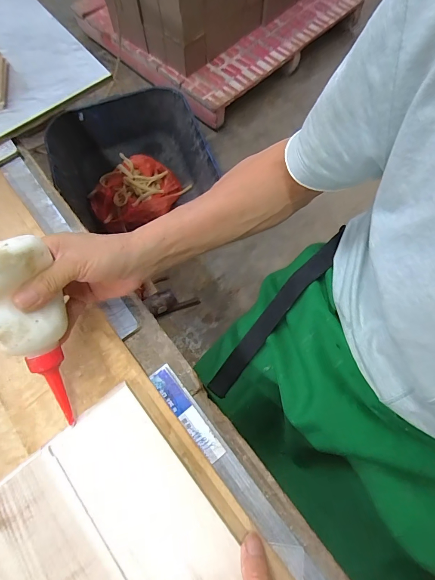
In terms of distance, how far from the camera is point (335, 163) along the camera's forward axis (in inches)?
10.88

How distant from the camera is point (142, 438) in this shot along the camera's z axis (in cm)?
29.5

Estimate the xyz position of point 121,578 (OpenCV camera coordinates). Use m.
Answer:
(-0.078, 0.232, 0.259)

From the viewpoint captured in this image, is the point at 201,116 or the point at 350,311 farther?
the point at 201,116

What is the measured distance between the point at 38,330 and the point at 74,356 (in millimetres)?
75

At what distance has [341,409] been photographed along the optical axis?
34.5 cm

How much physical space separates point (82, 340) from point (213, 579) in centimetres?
23.7

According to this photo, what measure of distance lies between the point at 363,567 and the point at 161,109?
1376 mm

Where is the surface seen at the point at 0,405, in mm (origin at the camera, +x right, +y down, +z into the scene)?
(-214, 114, 318)

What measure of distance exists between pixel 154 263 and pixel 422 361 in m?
0.24

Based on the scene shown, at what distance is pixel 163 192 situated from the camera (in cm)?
120.8

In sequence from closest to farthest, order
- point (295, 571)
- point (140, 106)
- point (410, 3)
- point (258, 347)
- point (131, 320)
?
point (410, 3) < point (295, 571) < point (131, 320) < point (258, 347) < point (140, 106)

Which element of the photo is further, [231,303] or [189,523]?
[231,303]

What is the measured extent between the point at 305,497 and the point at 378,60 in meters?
0.45

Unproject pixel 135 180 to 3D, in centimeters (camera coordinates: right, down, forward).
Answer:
(-30.1, -40.3, 117.9)

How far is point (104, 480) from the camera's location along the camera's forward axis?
0.29 meters

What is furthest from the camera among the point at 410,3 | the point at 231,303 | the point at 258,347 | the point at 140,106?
the point at 140,106

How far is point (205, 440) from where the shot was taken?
30.8 cm

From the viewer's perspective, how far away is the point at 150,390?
32.0cm

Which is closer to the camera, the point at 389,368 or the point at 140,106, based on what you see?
the point at 389,368

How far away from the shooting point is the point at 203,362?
1.595 feet

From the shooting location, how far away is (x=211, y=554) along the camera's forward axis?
0.26 meters

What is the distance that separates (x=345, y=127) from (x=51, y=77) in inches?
17.65
